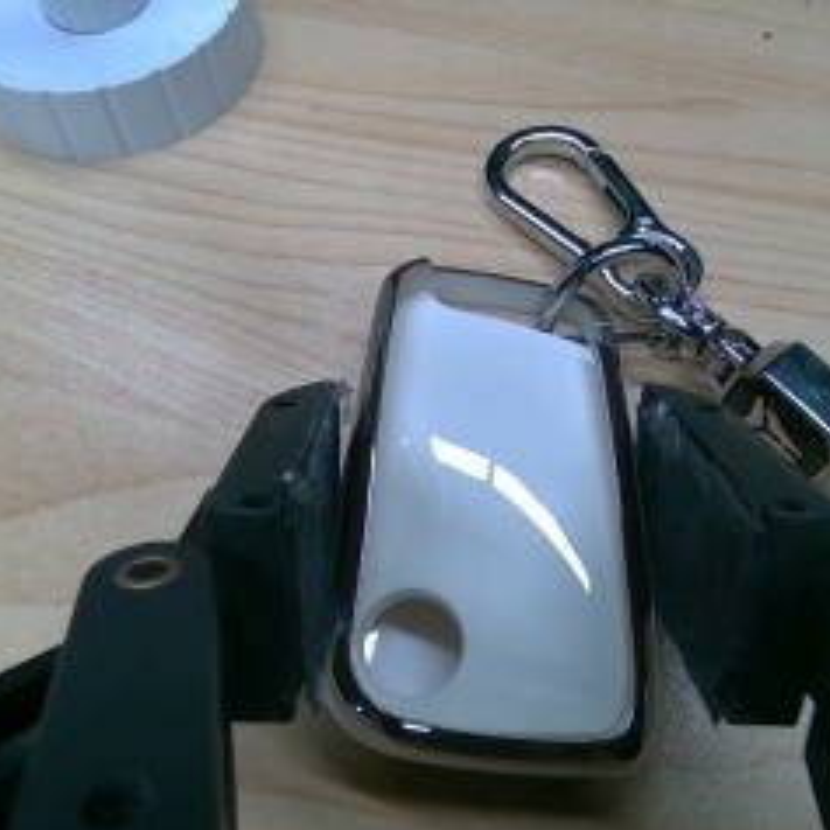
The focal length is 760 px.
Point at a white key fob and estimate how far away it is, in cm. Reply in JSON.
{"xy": [492, 653], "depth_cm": 7.9}
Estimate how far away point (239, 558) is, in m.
0.07
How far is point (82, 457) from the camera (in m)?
0.12
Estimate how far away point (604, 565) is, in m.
0.08
